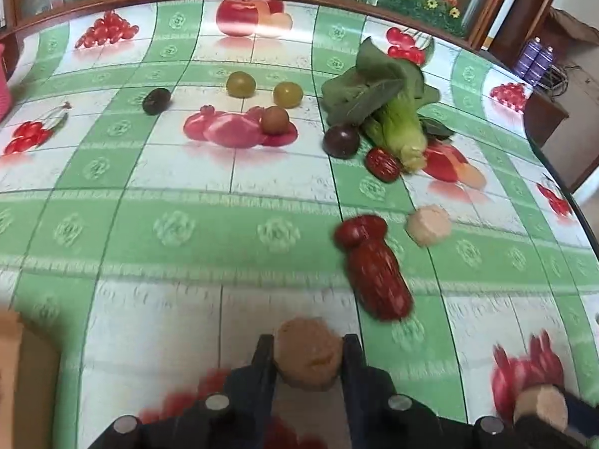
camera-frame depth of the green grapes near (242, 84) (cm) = 22.4
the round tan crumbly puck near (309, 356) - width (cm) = 2.4
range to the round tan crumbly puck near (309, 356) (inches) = 3.9
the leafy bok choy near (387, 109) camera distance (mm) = 208
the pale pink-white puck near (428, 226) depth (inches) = 7.0
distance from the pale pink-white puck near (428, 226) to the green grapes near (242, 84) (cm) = 18.8
